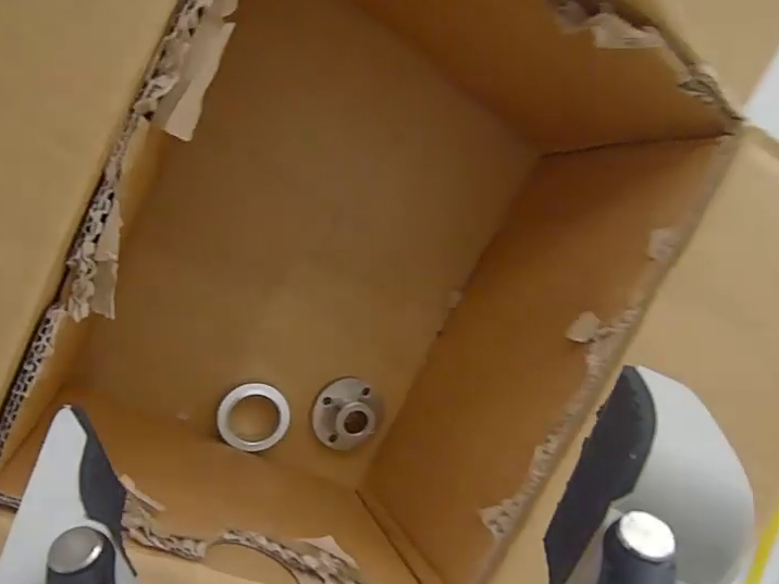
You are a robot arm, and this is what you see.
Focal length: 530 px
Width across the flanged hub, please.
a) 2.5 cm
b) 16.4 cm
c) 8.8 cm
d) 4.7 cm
d)
